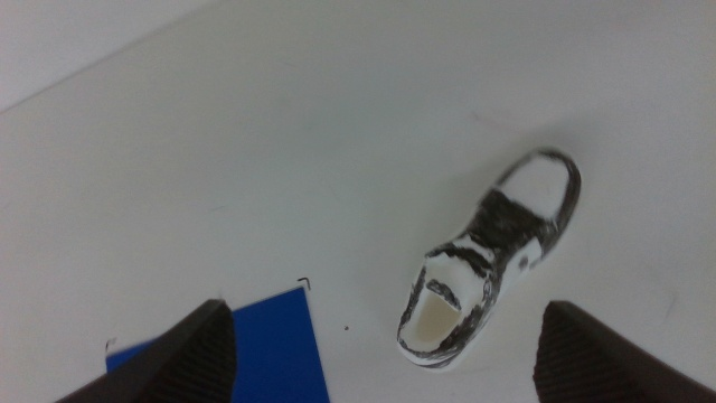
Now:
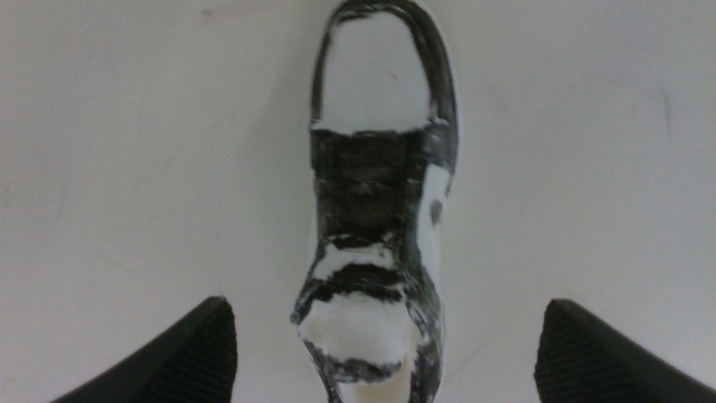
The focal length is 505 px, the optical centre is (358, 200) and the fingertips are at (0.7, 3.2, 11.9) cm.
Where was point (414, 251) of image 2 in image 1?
[504, 265]
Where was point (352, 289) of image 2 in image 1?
[465, 258]
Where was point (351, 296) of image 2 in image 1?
[463, 261]
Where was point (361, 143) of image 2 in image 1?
[513, 207]
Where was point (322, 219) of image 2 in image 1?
[471, 224]
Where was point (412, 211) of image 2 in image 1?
[515, 248]
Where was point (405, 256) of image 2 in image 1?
[499, 263]
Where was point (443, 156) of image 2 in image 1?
[545, 241]
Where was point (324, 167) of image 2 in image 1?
[487, 204]
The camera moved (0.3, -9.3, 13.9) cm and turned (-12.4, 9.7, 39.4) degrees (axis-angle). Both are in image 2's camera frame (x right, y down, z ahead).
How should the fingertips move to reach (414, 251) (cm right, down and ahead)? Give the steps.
In image 1: (504, 265)
Lens distortion: small
Corrected for the turn = (504, 265) rotated by (12.4, -9.7, -39.4) degrees = (394, 86)
Disparity in y = 86 − 251 = -165 px
Pixels from centre = 86 − 200 = -114 px
Depth = (focal length × move down − pixels from centre × move ahead) / disparity = (505 × (-9.3) − (-114) × 13.9) / (-165) = (-4696.5 − (-1584.6)) / (-165) = -3111.9 / (-165) = 18.9 cm
Right of the camera = (x − centre x) × depth / focal length = (414 − 358) × 18.9 / 505 = 2.1 cm
Down from the camera = (y − centre y) × depth / focal length = (251 − 200) × 18.9 / 505 = 1.9 cm
From the fingertips = (right, down, depth) − fingertips = (2.1, 1.9, 18.9) − (0.7, 3.2, 11.9) = (1.4, -1.3, 7.0) cm
Between the fingers? no
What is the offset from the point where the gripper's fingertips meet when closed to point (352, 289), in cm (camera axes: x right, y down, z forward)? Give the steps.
In image 1: (465, 258)
Lens distortion: small
Corrected for the turn = (465, 258) rotated by (12.4, -9.7, -39.4) degrees = (361, 104)
Disparity in y = 104 − 289 = -185 px
Pixels from centre = 104 − 200 = -96 px
Depth = (focal length × move down − pixels from centre × move ahead) / disparity = (505 × (-9.3) − (-96) × 13.9) / (-185) = (-4696.5 − (-1334.4)) / (-185) = -3362.1 / (-185) = 18.2 cm
Right of the camera = (x − centre x) × depth / focal length = (352 − 358) × 18.2 / 505 = -0.2 cm
Down from the camera = (y − centre y) × depth / focal length = (289 − 200) × 18.2 / 505 = 3.2 cm
From the fingertips = (right, down, depth) − fingertips = (-0.2, 3.2, 18.2) − (0.7, 3.2, 11.9) = (-0.9, 0.0, 6.3) cm
Between the fingers? no
